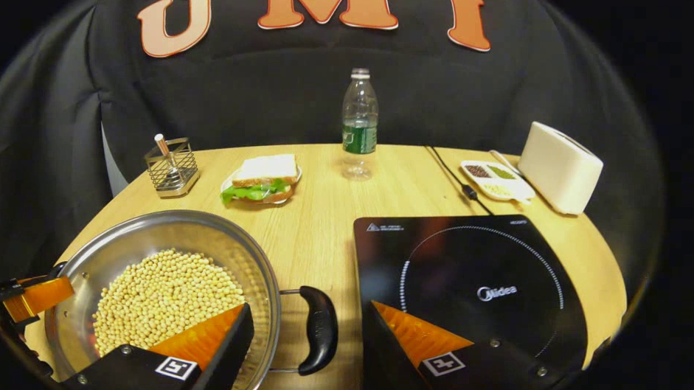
The depth gap between pixel (321, 377) and the farther pixel (141, 102) is 303 mm.
The range from the camera to the induction cooktop at (466, 290) is 179 mm.
The pot at (164, 297) appears at a camera distance of 164 mm.
Taking depth into account, the pot at (164, 297) and the induction cooktop at (466, 290) are 297 mm apart.
Pixel (425, 113) sits 572 mm from the camera.
Looking at pixel (251, 37) and pixel (175, 304), the one further back is pixel (251, 37).
From the lens, pixel (144, 151) is about 535 mm away.
The range from the camera to pixel (104, 181) is 496 mm.
